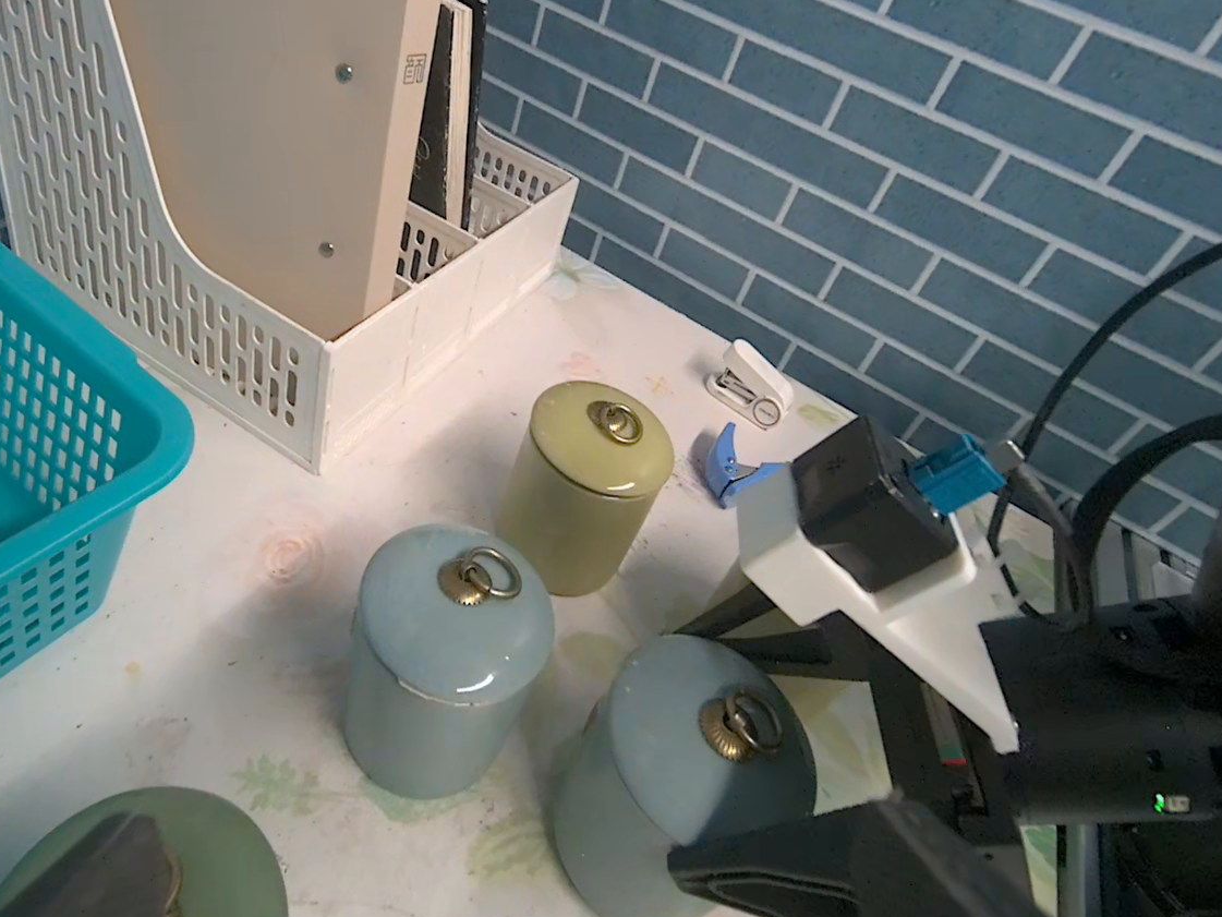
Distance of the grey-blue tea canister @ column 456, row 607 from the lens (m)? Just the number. 0.281
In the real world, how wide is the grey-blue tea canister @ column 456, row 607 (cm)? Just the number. 7.0
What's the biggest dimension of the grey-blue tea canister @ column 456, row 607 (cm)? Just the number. 11.0
